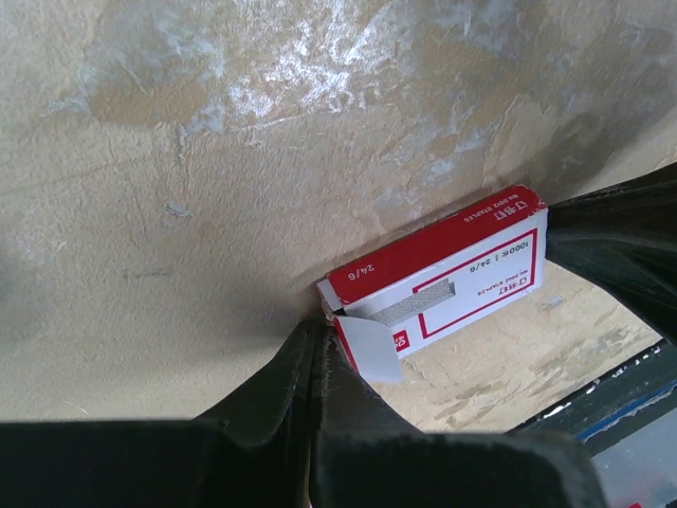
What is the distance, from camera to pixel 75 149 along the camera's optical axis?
0.301 ft

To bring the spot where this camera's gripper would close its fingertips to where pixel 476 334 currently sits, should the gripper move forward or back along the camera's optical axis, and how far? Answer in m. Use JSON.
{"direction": "forward", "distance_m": 0.042}

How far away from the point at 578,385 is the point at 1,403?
0.279 m

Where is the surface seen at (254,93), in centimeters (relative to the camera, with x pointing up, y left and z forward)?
(3.4, 1.8, 9.8)

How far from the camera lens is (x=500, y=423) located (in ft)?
0.852

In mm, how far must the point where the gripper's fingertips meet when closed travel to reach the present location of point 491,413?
145

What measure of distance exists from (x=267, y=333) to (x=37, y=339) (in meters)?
0.062

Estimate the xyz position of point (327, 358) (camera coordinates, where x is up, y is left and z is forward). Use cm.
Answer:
(-2.5, 0.3, 11.0)

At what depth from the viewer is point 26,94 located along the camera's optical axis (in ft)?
0.273

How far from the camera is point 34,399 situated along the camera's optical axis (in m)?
0.126

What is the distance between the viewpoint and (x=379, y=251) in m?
0.138

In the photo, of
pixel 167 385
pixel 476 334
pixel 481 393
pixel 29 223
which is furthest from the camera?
pixel 481 393

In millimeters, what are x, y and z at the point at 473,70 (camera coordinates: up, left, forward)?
(46, -34, 114)

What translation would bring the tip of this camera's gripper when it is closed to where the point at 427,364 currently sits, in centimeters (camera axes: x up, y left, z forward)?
(-2.1, -4.5, 4.2)

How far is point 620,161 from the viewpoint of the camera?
0.155 m

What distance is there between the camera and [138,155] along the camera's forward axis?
0.097 meters

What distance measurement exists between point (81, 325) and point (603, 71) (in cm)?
15.9

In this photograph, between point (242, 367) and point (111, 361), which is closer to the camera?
point (111, 361)

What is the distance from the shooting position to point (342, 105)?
4.21 inches

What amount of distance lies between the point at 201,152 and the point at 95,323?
0.055 m

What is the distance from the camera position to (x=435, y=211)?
0.138 meters

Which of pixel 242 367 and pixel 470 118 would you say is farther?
pixel 242 367

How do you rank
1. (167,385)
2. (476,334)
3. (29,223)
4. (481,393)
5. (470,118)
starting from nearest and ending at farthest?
(29,223), (470,118), (167,385), (476,334), (481,393)

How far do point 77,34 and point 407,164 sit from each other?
0.080m

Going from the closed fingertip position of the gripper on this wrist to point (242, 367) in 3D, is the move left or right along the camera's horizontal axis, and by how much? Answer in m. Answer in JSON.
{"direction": "left", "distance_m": 0.025}

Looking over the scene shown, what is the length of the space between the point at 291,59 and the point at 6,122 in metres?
0.056
